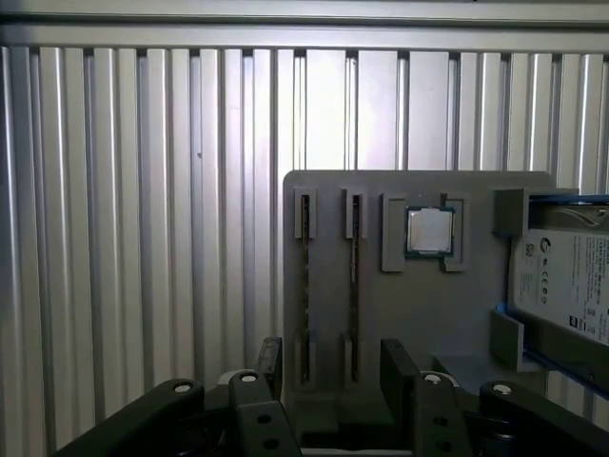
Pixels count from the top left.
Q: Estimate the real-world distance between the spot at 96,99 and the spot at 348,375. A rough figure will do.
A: ~279 millimeters
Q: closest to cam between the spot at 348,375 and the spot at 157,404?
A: the spot at 157,404
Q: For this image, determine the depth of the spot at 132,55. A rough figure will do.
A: ~281 millimeters
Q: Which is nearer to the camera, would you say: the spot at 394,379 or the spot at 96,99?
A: the spot at 394,379
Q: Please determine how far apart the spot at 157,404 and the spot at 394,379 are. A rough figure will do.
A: ~74 millimeters
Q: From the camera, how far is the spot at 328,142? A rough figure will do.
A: ~286 millimeters
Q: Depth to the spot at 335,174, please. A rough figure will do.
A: ~281 millimeters
